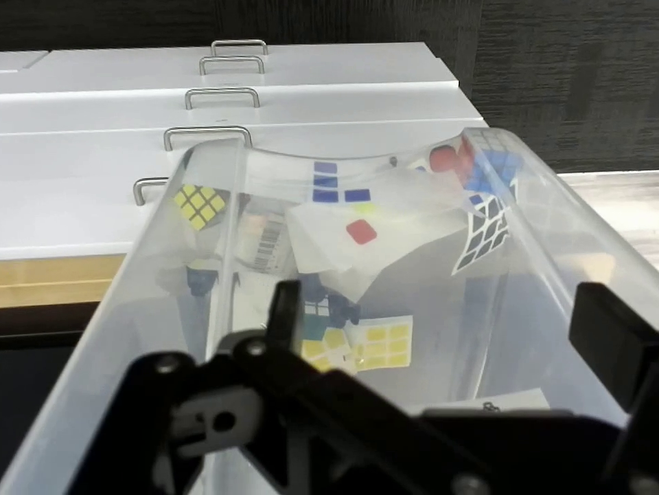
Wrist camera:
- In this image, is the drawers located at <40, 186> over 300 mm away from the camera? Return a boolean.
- true
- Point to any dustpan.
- not visible
